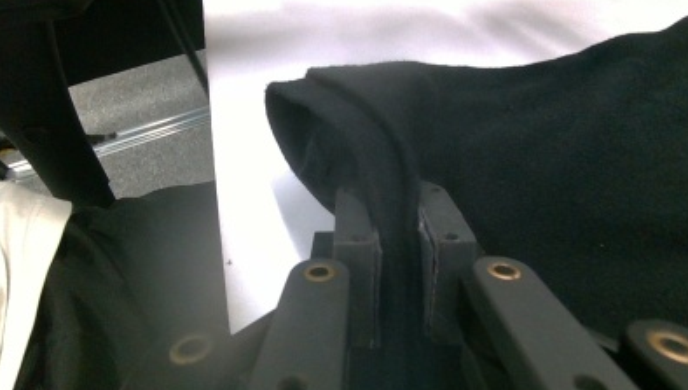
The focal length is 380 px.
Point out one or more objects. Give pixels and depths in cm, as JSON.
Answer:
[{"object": "cloth", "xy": [594, 137], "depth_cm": 17.2}]

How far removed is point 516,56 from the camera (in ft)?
0.69

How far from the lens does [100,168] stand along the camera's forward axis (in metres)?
0.46

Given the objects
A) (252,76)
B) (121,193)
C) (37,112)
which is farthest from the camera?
(121,193)

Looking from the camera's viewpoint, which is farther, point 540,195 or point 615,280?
point 540,195

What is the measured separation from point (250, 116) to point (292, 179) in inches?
1.97

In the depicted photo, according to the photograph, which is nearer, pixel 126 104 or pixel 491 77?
pixel 491 77

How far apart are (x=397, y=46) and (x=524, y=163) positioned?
0.340 ft

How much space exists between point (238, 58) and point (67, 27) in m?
1.27

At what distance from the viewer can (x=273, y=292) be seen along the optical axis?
15.3 cm

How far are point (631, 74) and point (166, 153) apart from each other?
127.5 cm

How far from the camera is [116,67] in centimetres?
131.3

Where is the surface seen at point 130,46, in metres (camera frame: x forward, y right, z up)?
(1.274, -0.716, 0.498)

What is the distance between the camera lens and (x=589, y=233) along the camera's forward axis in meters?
0.15

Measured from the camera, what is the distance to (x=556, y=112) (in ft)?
0.59

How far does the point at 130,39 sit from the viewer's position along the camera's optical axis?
1.26m

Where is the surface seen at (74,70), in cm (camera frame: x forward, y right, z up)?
(126.3, -89.2, 41.1)

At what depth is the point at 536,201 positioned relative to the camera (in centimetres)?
16.0
